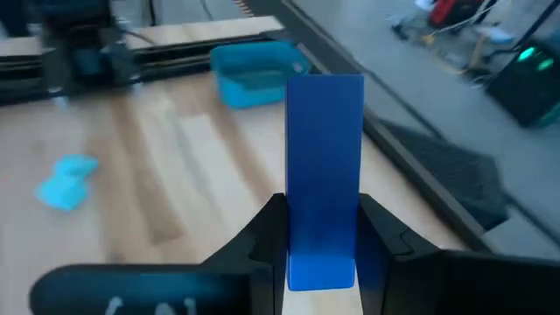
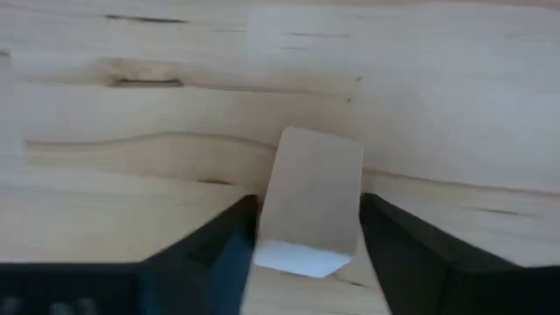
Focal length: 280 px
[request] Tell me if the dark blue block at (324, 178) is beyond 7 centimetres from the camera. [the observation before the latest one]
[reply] Yes.
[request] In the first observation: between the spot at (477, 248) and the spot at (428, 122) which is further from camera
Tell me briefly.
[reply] I think the spot at (428, 122).
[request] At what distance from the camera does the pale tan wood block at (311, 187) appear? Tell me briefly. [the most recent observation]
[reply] The depth is 8.6 centimetres.
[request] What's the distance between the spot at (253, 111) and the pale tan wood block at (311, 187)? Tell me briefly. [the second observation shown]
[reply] Straight line: 3.4 centimetres.
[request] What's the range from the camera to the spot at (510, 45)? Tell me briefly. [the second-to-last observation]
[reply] Looks like 235.5 centimetres.
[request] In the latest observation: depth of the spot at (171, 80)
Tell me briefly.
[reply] Somewhere near 9.7 centimetres.
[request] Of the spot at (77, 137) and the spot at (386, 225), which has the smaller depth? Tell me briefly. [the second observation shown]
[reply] That would be the spot at (386, 225).
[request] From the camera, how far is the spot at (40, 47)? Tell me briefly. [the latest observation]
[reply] It's roughly 9.7 centimetres from the lens.
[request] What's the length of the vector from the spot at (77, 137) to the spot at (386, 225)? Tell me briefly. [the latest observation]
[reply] Straight line: 11.4 centimetres.
